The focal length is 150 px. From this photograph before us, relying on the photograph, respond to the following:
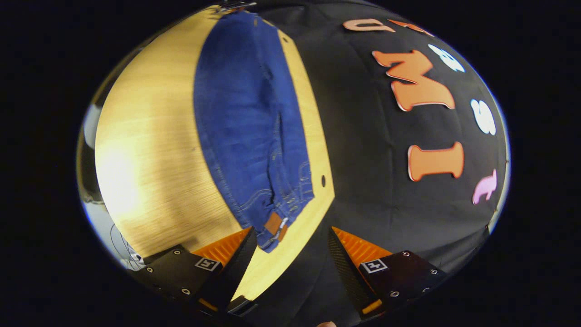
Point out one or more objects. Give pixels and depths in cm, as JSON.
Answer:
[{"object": "waist", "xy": [274, 225], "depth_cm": 25.2}]

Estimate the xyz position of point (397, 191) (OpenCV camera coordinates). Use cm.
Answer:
(45.0, 11.9, 48.7)

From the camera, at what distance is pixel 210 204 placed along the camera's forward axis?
168 millimetres

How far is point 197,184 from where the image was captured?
0.515 ft

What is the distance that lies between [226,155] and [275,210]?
147 millimetres

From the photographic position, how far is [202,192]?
0.526 feet

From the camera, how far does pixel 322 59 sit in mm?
468

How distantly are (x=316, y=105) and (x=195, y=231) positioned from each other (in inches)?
25.52

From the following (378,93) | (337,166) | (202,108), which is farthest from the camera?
(337,166)

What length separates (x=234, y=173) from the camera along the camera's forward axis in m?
0.210

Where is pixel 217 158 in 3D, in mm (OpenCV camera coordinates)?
(-104, -13, 186)

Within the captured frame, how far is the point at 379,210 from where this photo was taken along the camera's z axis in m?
0.547

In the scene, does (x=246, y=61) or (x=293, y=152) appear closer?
(x=246, y=61)

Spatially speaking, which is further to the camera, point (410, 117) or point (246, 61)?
point (410, 117)

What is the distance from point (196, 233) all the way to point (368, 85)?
0.691m

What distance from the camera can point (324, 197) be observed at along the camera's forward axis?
0.552 metres

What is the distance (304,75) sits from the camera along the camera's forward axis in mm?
527

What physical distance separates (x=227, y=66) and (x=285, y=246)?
45.1 centimetres
